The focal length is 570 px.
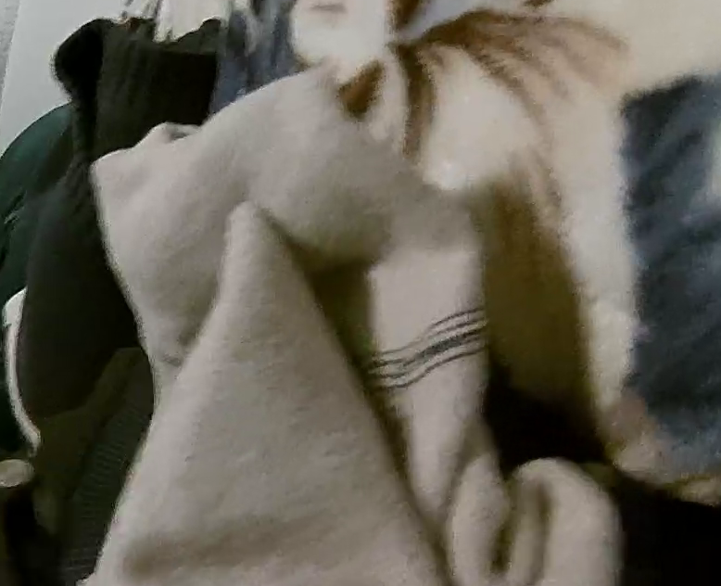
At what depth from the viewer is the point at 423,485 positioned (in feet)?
0.264

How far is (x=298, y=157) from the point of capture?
9.0 centimetres

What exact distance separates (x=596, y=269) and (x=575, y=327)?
1.0 cm

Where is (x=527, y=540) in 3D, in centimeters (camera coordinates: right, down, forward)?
(2.4, 3.5, 7.4)

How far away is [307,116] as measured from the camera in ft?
0.294

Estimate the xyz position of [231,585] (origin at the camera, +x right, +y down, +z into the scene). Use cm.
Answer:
(-1.6, 4.0, 7.0)

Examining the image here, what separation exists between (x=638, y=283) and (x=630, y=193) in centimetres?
1.4

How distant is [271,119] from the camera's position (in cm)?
9.1

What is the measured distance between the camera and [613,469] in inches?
3.23

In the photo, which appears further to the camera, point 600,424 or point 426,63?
point 426,63

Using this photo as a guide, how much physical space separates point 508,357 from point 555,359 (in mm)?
11

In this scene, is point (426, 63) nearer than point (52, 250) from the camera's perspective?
Yes

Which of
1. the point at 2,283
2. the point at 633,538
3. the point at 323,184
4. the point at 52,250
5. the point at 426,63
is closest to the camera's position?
the point at 633,538

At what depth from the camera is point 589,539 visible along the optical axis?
0.226 ft

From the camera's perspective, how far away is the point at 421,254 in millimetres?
91

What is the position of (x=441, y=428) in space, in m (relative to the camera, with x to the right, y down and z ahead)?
(0.012, 0.020, 0.083)

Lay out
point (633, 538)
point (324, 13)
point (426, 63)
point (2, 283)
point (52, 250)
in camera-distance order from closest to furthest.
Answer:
point (633, 538) < point (426, 63) < point (324, 13) < point (52, 250) < point (2, 283)

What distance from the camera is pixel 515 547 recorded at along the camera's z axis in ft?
0.244

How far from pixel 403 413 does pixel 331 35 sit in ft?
0.403

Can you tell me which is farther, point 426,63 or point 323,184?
point 426,63

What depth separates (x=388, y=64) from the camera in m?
0.137

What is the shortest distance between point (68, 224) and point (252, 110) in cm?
22.6

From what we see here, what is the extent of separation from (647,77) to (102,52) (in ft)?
0.894
